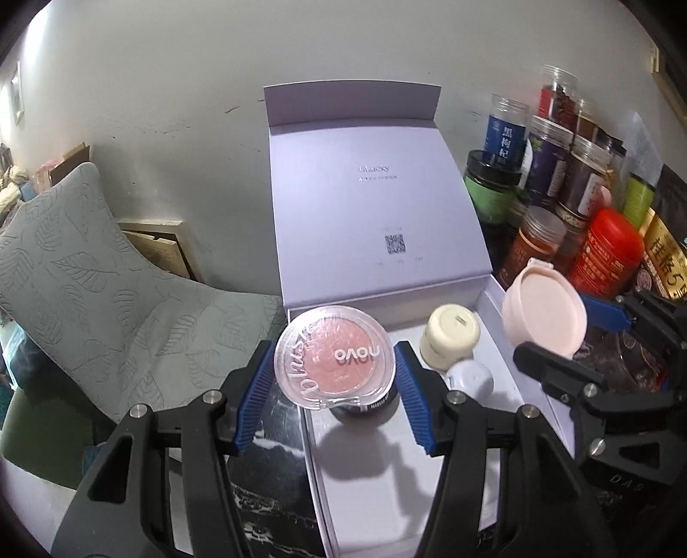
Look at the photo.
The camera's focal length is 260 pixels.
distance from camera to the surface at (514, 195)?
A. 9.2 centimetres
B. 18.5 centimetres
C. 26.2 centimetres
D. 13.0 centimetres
C
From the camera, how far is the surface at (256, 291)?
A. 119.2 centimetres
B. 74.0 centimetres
B
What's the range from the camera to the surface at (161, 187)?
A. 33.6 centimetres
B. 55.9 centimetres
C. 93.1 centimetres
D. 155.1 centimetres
B
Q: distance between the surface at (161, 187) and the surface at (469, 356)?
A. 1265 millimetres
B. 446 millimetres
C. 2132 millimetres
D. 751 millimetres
D
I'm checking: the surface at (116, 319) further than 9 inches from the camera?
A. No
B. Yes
B
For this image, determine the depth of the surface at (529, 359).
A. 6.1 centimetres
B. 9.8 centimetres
B
